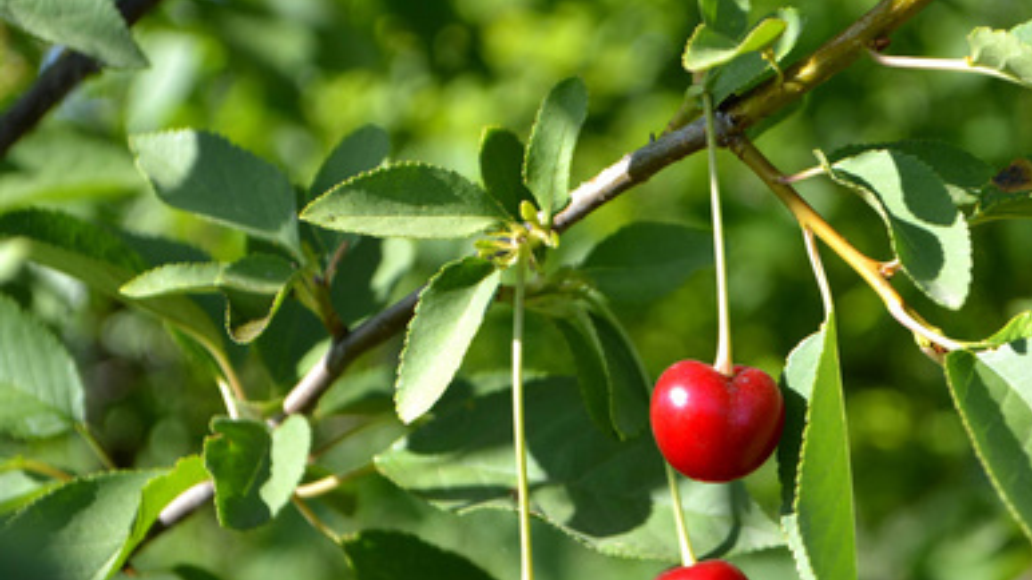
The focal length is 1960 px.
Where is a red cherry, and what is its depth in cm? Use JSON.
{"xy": [715, 420], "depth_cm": 26.7}
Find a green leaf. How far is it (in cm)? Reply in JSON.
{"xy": [570, 474], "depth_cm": 31.7}
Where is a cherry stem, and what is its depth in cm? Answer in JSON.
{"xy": [522, 442], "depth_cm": 28.8}
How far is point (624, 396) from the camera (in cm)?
30.1
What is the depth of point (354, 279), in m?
0.34
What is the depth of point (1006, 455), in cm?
24.7
